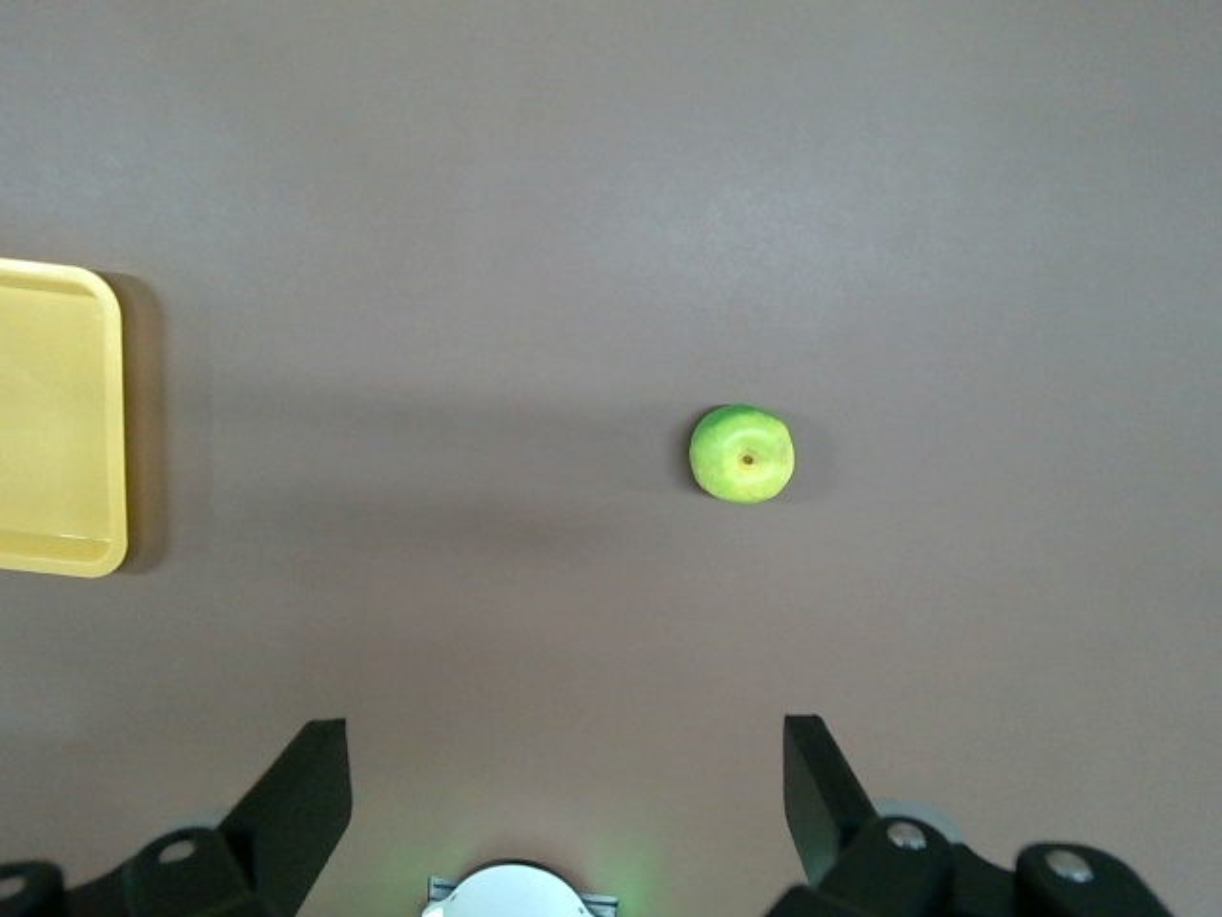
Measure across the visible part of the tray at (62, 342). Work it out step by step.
Real size ≈ 26.1 cm
Edge pixels: (63, 266), (63, 574)
Apparent size = 574 − 266 = 308 px
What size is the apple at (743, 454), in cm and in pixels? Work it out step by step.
Real size ≈ 7.9 cm
Edge pixels: (690, 454), (793, 454)
Apparent size = 793 − 690 = 103 px
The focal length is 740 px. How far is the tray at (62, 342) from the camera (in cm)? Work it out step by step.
Depth = focal length × real size / apparent size = 740 × 26.1 / 308 = 62.7 cm
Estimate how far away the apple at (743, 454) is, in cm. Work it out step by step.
Depth = focal length × real size / apparent size = 740 × 7.9 / 103 = 56.8 cm
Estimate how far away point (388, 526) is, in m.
0.649
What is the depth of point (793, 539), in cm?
64.1
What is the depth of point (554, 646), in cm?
66.8
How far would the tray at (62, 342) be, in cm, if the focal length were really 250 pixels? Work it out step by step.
Depth = focal length × real size / apparent size = 250 × 26.1 / 308 = 21.2 cm
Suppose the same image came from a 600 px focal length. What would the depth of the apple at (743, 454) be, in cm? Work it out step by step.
Depth = focal length × real size / apparent size = 600 × 7.9 / 103 = 46.0 cm
